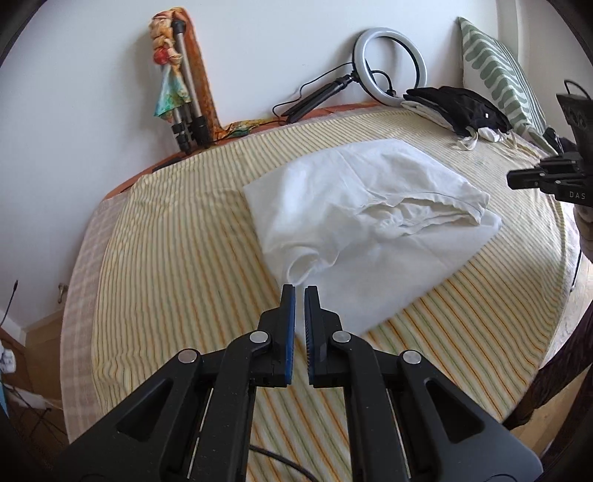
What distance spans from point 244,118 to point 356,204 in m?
0.401

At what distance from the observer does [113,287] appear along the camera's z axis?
20.0 centimetres

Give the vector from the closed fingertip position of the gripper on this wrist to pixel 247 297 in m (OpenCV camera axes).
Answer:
(-0.040, 0.015, 0.045)

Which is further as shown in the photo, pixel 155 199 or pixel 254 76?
pixel 254 76

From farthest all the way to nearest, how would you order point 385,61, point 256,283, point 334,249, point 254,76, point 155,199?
point 385,61, point 254,76, point 155,199, point 256,283, point 334,249

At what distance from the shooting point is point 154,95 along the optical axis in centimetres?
33.6

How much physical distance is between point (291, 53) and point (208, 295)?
1.684 feet

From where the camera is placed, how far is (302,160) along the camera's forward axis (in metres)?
0.240

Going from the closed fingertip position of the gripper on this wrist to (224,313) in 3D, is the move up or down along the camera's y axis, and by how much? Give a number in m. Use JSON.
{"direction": "down", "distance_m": 0.027}

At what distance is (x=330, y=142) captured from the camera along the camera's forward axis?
345mm

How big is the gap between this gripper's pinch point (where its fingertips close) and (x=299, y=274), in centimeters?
1.8

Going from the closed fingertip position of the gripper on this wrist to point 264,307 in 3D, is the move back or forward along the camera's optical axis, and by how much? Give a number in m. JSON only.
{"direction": "forward", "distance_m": 0.038}

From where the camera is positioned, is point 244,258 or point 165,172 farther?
point 165,172

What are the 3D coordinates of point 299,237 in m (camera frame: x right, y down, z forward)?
(0.001, 0.001, 0.166)

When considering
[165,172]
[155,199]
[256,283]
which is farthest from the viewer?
[165,172]

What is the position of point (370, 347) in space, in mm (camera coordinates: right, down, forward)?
(24, 37, 66)

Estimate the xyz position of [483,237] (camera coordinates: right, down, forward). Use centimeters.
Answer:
(17.8, 0.2, 16.4)

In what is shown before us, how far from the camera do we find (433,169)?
216mm

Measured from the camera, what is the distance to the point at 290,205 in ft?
0.628

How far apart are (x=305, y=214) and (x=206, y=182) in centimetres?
19.7

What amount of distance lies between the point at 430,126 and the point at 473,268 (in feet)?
1.217

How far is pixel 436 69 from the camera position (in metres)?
0.528

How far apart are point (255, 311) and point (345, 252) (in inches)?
3.19

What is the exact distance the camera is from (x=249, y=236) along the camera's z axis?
0.728ft

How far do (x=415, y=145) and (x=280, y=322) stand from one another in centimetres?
36.4

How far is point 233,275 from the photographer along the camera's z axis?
19.4cm

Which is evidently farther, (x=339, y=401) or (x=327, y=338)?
(x=339, y=401)
